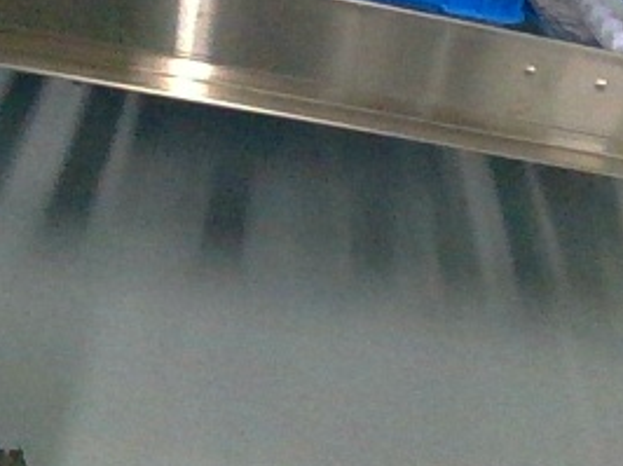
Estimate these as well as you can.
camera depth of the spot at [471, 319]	101 cm
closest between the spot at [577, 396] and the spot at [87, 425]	the spot at [87, 425]
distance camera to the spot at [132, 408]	84 cm
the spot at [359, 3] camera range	68 cm
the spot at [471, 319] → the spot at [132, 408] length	38 cm
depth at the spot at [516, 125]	75 cm
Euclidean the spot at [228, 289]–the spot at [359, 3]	39 cm
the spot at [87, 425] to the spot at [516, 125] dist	45 cm
